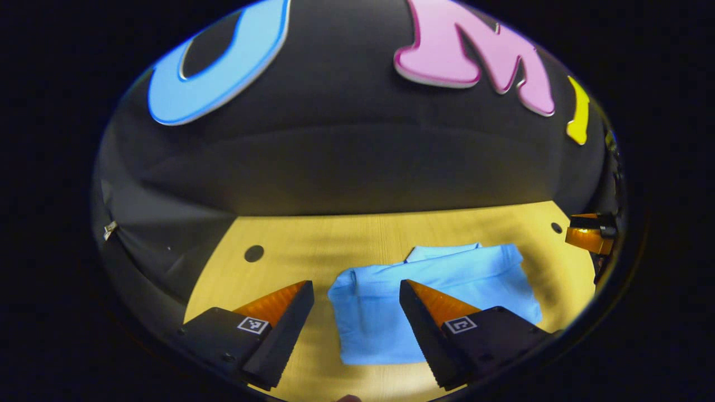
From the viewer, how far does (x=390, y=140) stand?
23.6 centimetres

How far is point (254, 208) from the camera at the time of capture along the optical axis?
41.2cm

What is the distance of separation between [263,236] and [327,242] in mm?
183

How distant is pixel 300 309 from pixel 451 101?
297mm

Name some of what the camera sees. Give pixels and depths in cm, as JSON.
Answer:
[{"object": "table", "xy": [313, 240], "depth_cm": 40.5}, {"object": "folded blue shirt", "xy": [391, 301], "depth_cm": 25.3}]

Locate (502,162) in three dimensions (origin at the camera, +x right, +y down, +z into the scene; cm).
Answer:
(28.6, -9.2, 25.2)

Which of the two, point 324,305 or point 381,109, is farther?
point 324,305

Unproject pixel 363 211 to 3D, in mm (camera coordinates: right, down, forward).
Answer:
(15, 23, 423)

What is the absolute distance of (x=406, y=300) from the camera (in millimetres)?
125

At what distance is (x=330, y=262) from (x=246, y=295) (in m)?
0.211

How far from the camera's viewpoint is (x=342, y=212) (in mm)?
430

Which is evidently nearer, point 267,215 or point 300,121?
point 300,121

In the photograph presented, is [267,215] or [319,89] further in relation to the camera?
[267,215]

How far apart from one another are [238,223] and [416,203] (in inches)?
20.54

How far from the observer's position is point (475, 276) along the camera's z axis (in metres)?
0.267

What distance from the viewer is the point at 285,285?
0.991ft

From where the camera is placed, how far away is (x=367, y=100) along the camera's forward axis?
0.179 metres

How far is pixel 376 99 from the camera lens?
176 millimetres
